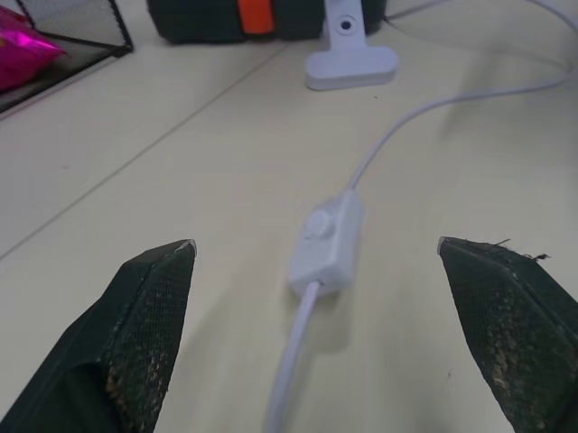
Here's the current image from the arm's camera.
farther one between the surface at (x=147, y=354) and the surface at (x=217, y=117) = the surface at (x=217, y=117)
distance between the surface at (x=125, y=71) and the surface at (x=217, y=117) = 6.0 inches
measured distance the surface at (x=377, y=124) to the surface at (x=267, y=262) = 4.9 inches
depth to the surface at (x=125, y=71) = 13.6 inches
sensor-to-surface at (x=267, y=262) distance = 6.4 inches
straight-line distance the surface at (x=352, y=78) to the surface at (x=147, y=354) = 9.9 inches
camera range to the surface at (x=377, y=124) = 9.1 inches
